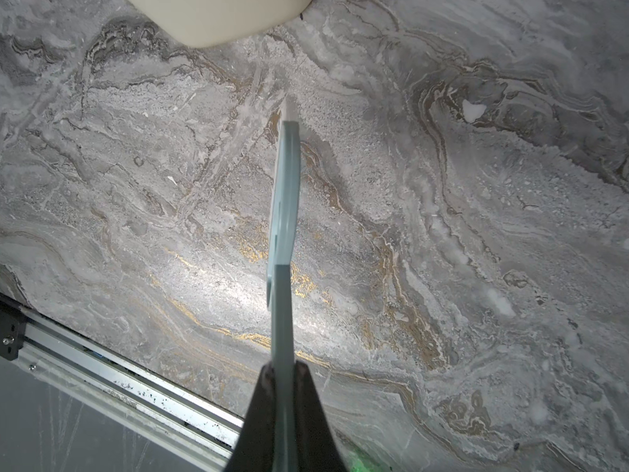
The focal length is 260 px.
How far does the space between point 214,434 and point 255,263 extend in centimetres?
22.5

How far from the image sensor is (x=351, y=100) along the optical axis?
27.8 centimetres

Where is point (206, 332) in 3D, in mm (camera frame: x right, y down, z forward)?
(-139, 115, 325)

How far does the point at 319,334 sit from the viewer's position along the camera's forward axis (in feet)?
1.021

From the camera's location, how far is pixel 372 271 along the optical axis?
0.977 ft

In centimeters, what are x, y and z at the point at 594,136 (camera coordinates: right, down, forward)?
(24.6, -8.3, 26.6)

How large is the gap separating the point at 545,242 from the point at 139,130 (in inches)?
17.79

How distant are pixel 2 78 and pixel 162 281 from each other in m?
0.345

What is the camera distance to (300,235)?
0.300 metres

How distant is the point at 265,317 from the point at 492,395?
250 millimetres

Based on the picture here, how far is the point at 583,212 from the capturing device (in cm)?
27.5

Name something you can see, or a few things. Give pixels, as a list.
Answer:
- pale blue brush (285, 196)

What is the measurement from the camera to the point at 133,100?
0.973 ft

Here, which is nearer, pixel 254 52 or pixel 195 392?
pixel 254 52

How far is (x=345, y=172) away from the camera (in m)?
0.287

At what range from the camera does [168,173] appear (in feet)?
0.996

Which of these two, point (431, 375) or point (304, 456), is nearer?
point (304, 456)

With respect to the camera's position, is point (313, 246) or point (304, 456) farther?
point (313, 246)
